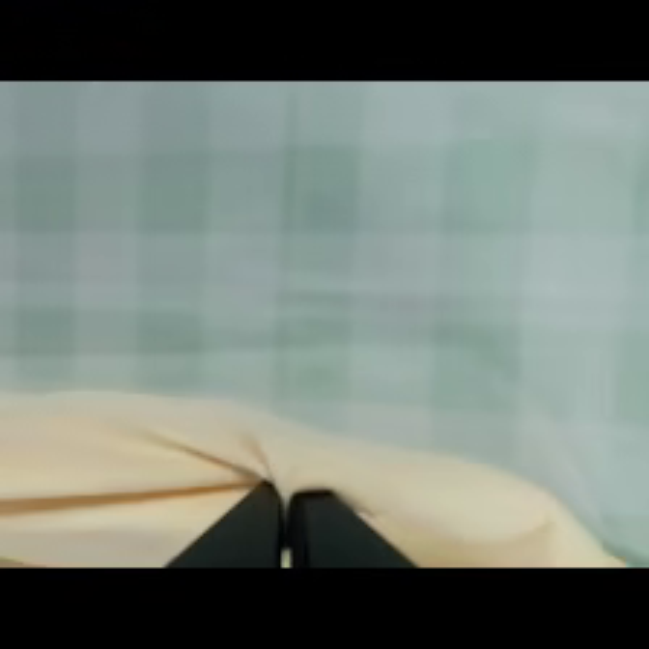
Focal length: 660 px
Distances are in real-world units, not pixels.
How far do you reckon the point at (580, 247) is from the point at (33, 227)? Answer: Straight line: 281 mm.
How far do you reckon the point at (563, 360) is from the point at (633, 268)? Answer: Straight line: 48 mm.
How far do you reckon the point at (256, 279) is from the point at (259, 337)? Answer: Straight line: 29 mm.
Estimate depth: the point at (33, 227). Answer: 369 mm, roughly.
